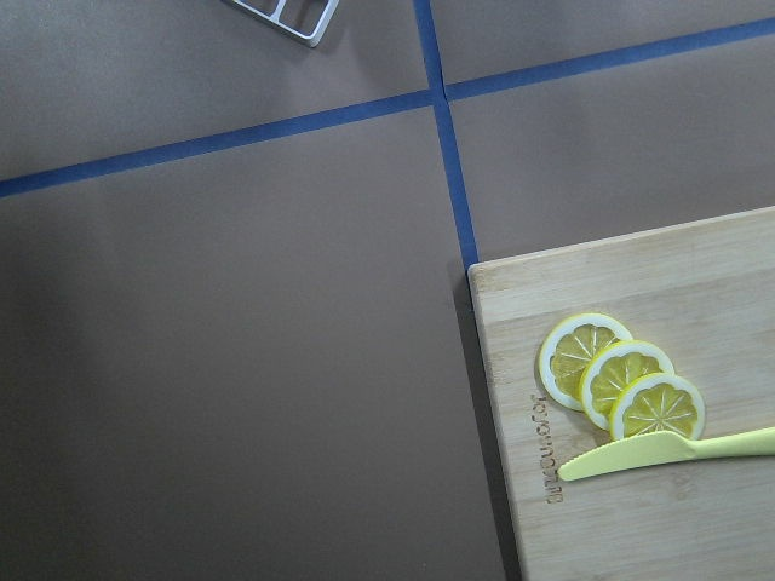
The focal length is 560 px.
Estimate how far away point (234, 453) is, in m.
0.354
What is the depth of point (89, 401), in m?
0.353
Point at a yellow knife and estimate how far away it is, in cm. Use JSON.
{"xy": [652, 448], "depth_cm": 33.1}
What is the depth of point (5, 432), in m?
0.354
